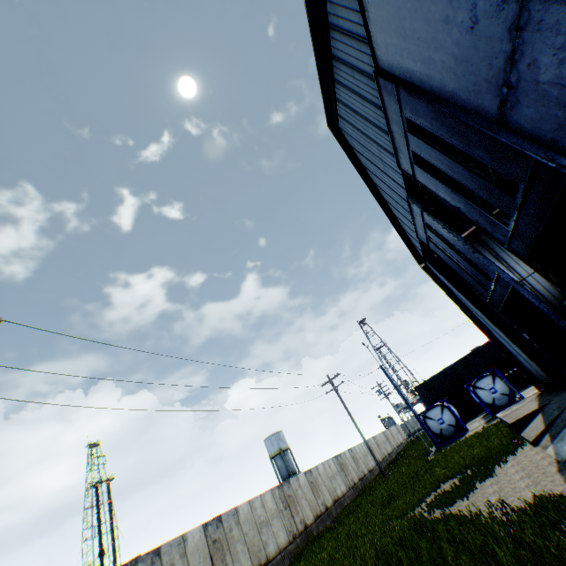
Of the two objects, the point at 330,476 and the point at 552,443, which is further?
the point at 330,476

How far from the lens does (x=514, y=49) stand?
4.87 m

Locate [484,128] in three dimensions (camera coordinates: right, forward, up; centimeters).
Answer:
(461, 648, 354)

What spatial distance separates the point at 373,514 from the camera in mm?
14555

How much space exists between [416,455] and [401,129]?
1190 inches

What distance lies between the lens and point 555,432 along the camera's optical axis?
1071 cm

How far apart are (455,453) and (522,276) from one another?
13.0 meters

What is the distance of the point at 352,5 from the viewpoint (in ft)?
25.3

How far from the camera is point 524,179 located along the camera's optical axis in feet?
21.6

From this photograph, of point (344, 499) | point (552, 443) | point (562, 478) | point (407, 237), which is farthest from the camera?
point (344, 499)

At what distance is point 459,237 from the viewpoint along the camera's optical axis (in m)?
12.5

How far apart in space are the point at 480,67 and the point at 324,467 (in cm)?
2845

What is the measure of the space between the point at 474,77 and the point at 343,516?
24.2m

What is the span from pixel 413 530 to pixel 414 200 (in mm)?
13397

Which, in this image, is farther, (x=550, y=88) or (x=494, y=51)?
(x=494, y=51)

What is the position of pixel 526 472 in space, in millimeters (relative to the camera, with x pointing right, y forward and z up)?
(8239, 9570, -6415)

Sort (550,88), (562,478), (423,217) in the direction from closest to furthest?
(550,88), (562,478), (423,217)

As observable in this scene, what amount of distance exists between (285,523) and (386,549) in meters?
11.0

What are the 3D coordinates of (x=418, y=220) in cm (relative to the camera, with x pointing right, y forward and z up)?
(744, 1551, 342)

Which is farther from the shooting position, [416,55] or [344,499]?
[344,499]

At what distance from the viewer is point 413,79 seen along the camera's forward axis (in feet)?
25.3

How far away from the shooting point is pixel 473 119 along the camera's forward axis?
668 cm

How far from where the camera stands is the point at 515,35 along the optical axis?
185 inches
